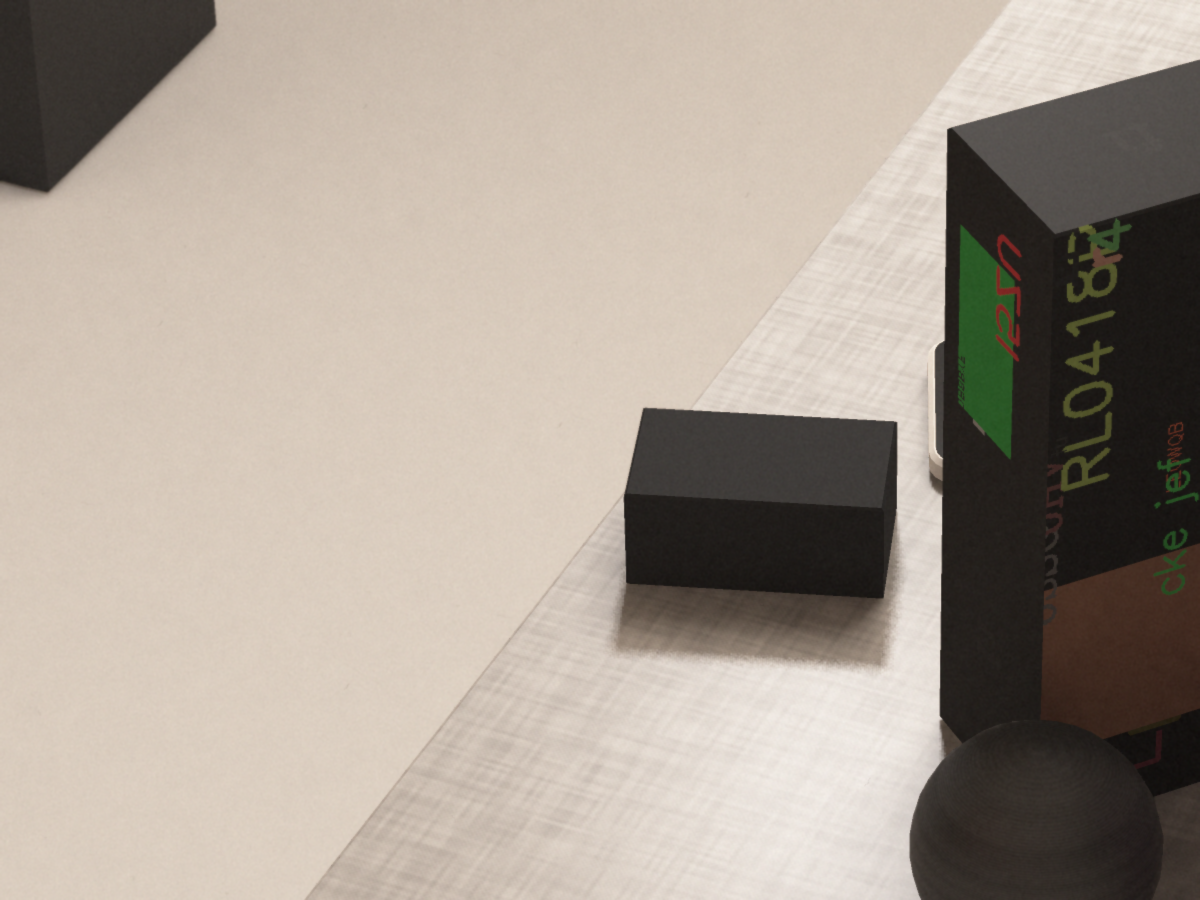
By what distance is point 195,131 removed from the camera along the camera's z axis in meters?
3.129

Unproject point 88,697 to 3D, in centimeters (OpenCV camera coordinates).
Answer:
(-26.4, 12.8, 268.8)

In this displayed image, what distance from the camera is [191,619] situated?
8.986 ft

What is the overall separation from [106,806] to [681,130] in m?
0.688

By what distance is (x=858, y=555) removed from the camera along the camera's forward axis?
1508 millimetres

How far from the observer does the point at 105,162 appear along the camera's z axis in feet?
10.183

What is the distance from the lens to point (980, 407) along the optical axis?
138.5 centimetres

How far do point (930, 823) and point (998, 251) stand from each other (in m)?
0.150

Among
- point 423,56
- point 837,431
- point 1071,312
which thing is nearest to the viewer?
point 1071,312

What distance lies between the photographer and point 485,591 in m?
2.752

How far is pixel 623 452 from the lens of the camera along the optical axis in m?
2.850

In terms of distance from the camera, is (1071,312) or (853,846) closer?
(1071,312)

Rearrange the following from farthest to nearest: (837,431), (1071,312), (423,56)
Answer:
(423,56)
(837,431)
(1071,312)

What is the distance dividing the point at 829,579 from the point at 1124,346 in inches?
7.67

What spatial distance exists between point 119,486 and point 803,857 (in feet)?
4.762

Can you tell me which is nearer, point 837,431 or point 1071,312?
point 1071,312

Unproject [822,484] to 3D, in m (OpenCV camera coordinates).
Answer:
(0.064, 0.010, 1.508)

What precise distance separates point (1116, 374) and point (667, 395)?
1.548m

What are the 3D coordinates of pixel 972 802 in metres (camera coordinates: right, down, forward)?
(0.096, 0.091, 1.349)

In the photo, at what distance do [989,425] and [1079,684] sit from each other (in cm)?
7.7

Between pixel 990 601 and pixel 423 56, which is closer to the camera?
pixel 990 601

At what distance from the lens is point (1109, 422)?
4.449 ft

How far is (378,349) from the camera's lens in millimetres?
2937
